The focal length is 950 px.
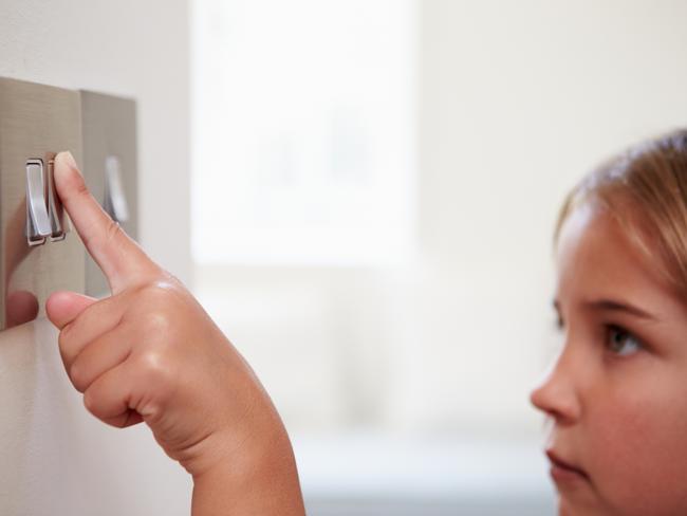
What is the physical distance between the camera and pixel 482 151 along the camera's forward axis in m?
3.68

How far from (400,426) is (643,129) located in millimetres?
1462

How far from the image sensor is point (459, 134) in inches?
145

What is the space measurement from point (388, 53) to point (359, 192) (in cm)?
57

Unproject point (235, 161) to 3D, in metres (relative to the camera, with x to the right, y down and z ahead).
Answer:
(-0.44, -0.39, 3.83)

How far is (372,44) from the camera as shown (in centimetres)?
377

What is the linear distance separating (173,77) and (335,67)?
124 inches

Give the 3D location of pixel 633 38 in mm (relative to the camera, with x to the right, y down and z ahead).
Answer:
(1120, -847, 3656)

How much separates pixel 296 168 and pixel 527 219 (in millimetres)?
954

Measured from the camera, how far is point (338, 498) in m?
2.67

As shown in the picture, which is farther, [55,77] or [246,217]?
[246,217]

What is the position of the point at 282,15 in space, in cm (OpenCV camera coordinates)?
(-24, -96, 374)

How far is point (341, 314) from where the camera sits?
3.70 meters

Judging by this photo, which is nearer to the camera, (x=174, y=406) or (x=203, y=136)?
(x=174, y=406)

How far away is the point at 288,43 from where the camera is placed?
3754mm

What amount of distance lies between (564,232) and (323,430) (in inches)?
105

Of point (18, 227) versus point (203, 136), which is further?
point (203, 136)

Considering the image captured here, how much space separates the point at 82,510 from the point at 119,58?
0.26 meters

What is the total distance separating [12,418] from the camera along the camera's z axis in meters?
0.42

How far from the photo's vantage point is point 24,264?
0.42 m

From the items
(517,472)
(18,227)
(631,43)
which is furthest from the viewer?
(631,43)

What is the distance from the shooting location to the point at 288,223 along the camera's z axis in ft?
12.7

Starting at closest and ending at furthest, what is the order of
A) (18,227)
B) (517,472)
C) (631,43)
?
(18,227)
(517,472)
(631,43)
